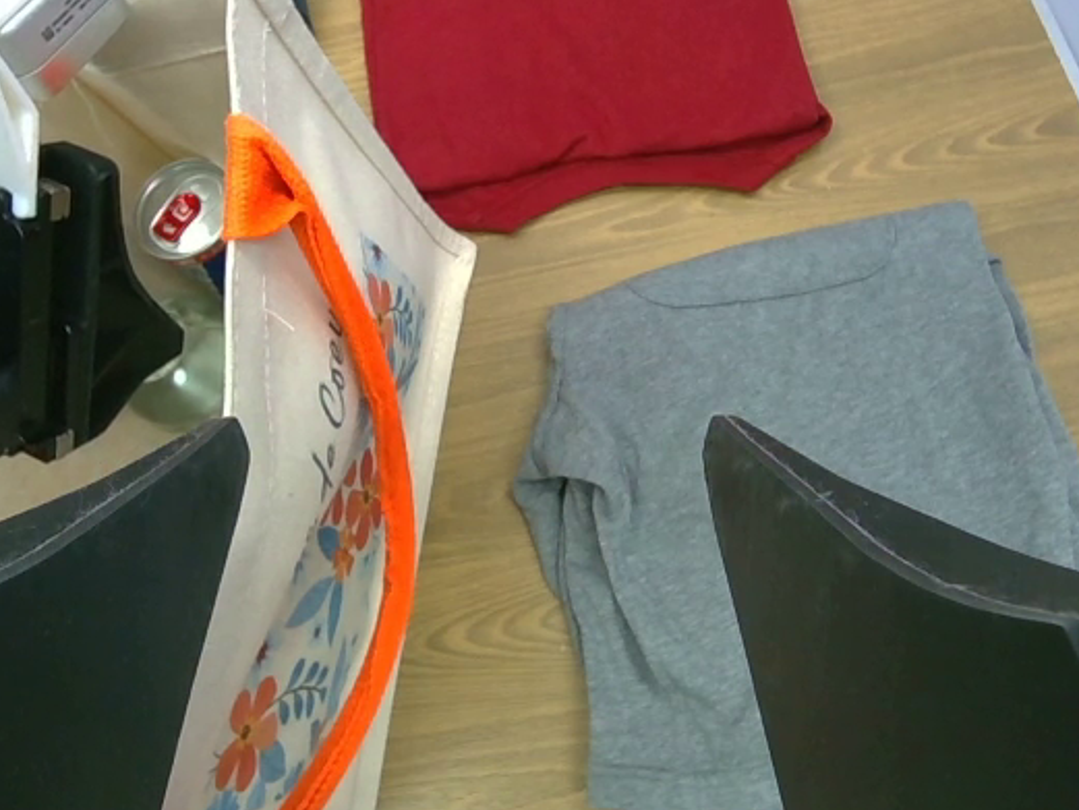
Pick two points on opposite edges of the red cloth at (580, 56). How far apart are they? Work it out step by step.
Physical span ≈ 26.6 cm
Opposite edges: (373, 96), (792, 16)
Span in pixels = √((792 − 373)² + (96 − 16)²) = 427 px
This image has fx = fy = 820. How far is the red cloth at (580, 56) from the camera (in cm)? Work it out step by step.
Depth = focal length × physical span / span in pixels = 820 × 26.6 / 427 = 51.1 cm
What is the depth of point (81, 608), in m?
0.092
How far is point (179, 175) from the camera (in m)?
0.381
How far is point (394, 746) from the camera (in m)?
0.411
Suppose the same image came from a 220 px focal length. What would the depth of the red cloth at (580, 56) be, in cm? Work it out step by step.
Depth = focal length × physical span / span in pixels = 220 × 26.6 / 427 = 13.7 cm
